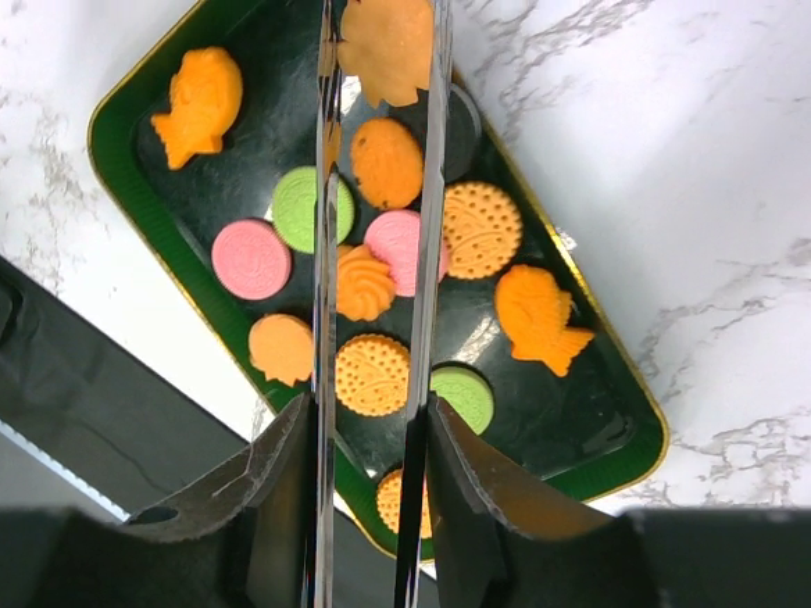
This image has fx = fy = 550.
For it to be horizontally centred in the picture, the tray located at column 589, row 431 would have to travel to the left.
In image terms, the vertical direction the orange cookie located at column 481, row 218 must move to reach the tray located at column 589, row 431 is down.
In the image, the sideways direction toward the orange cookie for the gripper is right.
